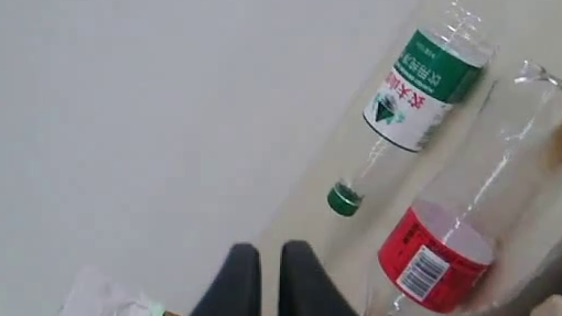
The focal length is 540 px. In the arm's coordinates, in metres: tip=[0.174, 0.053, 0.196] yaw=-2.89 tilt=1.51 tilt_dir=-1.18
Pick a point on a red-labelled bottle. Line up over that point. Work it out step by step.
Red-labelled bottle: pixel (446, 247)
Spot straight below the gripper: below the picture
Error right in the picture ≈ -0.078 m
Error up in the picture ≈ 0.182 m
Picture right, in the arm's axes = (cos(yaw), sin(yaw)) = (cos(-2.89), sin(-2.89)) = (-0.969, -0.249)
Picture up, in the arm's axes = (-sin(yaw), cos(yaw)) = (0.249, -0.969)
Move = error right × picture right + error up × picture up = -0.078 × (-0.969, -0.249) + 0.182 × (0.249, -0.969) = (0.121, -0.157) m
Target = tip + move = (0.174, 0.053) + (0.121, -0.157) = (0.295, -0.104) m
Distance to move = √(0.121² + (-0.157)²) = 0.198 m
Lined up already (within 0.02 m)? 0.198 ≥ 0.02, so no
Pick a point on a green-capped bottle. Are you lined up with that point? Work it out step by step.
Green-capped bottle: pixel (414, 99)
Spot straight below the gripper: below the picture
Error right in the picture ≈ -0.043 m
Error up in the picture ≈ 0.337 m
Picture right, in the arm's axes = (cos(yaw), sin(yaw)) = (cos(-2.89), sin(-2.89)) = (-0.969, -0.249)
Picture up, in the arm's axes = (-sin(yaw), cos(yaw)) = (0.249, -0.969)
Move = error right × picture right + error up × picture up = -0.043 × (-0.969, -0.249) + 0.337 × (0.249, -0.969) = (0.126, -0.316) m
Target = tip + move = (0.174, 0.053) + (0.126, -0.316) = (0.300, -0.263) m
Distance to move = √(0.126² + (-0.316)²) = 0.340 m
Lined up (within 0.02 m)? 0.340 ≥ 0.02, so no
